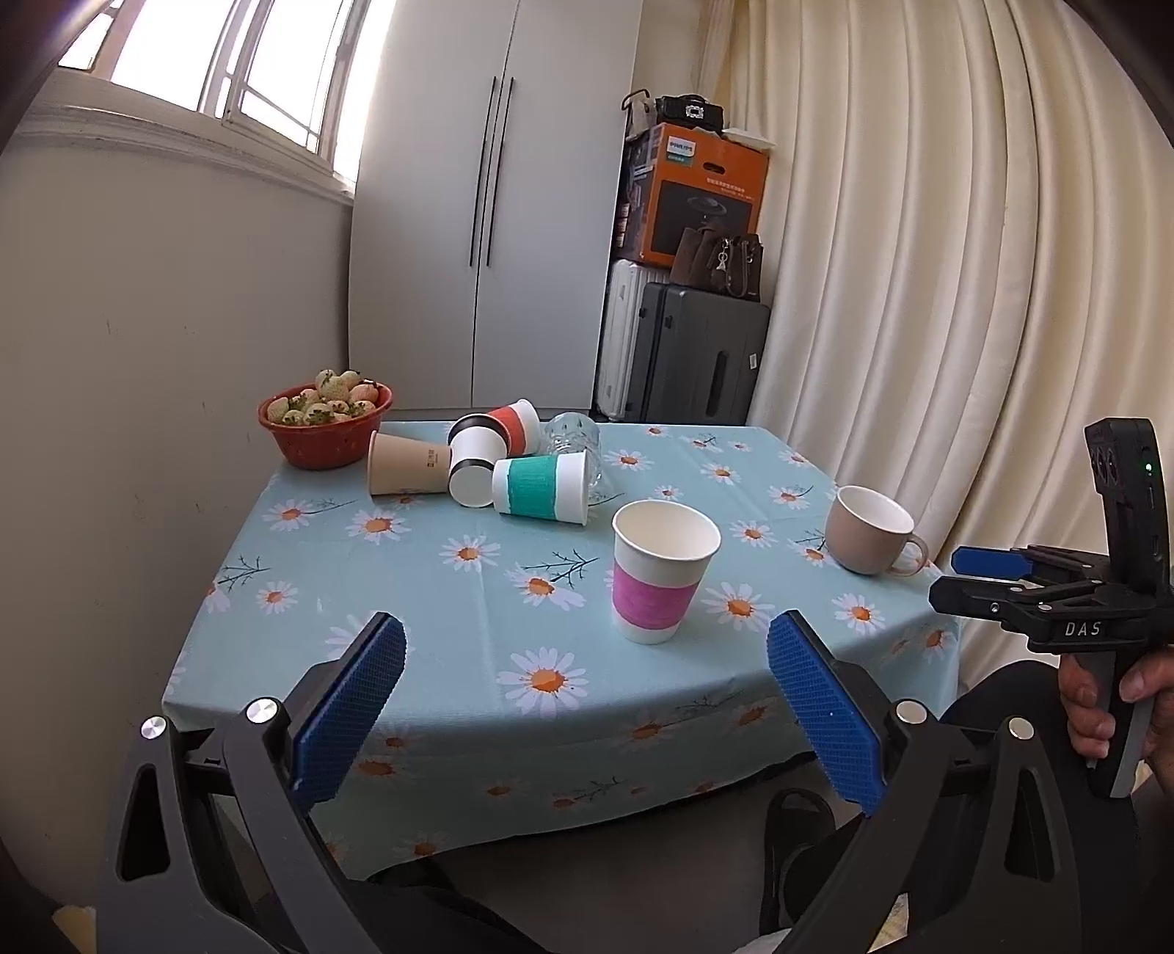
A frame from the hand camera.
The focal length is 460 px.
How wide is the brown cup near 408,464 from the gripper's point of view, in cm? 6 centimeters.
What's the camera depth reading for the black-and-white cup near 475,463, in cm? 45 centimeters.
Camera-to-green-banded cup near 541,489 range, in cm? 43 centimeters.
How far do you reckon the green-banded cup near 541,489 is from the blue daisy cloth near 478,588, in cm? 12 centimeters.
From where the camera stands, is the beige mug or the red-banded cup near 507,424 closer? The beige mug.
